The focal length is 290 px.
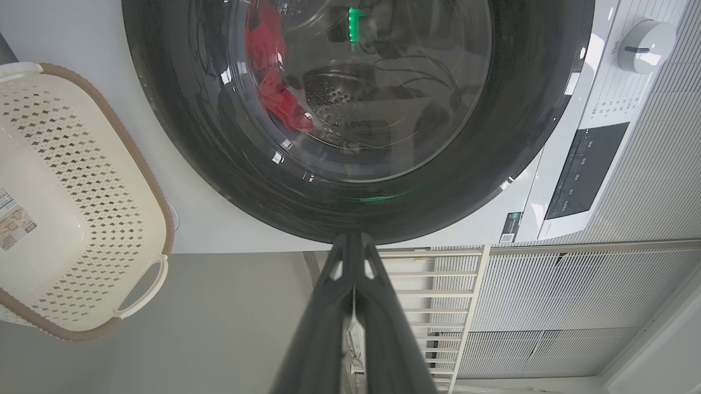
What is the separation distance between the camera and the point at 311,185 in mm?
413

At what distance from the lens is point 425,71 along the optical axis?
1.143 feet

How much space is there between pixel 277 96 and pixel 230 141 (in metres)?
0.100

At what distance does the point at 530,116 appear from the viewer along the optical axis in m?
0.321

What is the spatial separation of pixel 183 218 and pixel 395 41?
0.433 meters

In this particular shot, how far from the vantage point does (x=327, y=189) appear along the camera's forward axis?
0.415m

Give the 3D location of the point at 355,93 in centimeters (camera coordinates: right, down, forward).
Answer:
(0.7, -14.2, 39.1)

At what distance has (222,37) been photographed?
332 mm

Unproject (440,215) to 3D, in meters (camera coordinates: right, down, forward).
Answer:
(0.125, 0.026, 0.399)

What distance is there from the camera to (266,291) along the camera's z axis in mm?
1086

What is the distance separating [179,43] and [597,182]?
0.594 metres

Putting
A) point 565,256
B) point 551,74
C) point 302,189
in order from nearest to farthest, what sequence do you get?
point 551,74, point 302,189, point 565,256

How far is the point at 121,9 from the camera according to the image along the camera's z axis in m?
0.313

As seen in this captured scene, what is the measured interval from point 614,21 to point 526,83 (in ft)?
0.399

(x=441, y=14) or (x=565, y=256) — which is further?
(x=565, y=256)

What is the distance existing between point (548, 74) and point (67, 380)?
0.750 meters

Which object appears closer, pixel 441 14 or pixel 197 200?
pixel 441 14

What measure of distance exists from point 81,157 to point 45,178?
59 millimetres

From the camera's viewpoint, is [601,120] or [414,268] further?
[414,268]

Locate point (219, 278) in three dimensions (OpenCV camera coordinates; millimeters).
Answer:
(-369, 231, 815)

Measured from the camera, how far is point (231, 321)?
2.829ft

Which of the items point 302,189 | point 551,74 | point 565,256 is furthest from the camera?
point 565,256

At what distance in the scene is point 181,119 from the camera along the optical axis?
341mm
